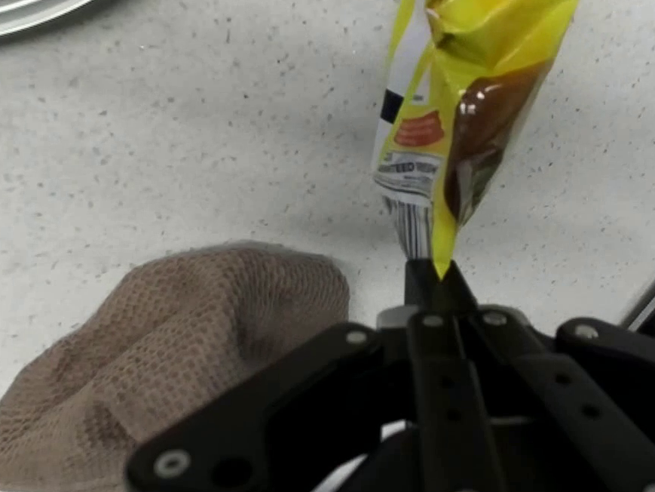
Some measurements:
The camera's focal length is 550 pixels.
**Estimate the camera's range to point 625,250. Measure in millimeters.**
382 mm

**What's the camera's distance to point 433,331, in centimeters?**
12.1 cm

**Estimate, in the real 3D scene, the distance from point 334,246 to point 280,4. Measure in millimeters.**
133 mm

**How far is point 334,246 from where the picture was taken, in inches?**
12.1 in

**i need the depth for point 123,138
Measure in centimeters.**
23.9 cm

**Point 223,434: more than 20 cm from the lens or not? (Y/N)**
N

